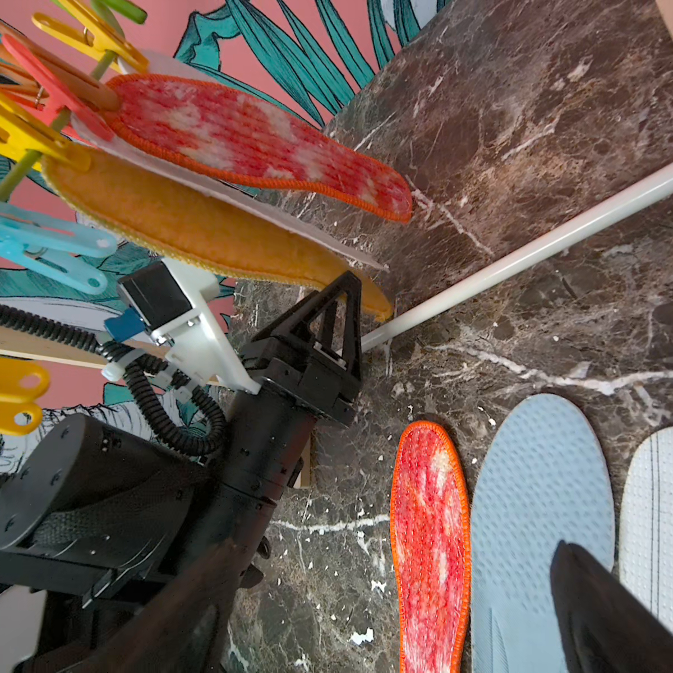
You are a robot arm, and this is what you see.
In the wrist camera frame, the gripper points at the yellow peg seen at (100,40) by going up.
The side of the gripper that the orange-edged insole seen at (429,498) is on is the right.
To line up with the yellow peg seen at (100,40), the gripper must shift left.
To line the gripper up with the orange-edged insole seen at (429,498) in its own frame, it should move 2.9 cm right and 13.3 cm down.
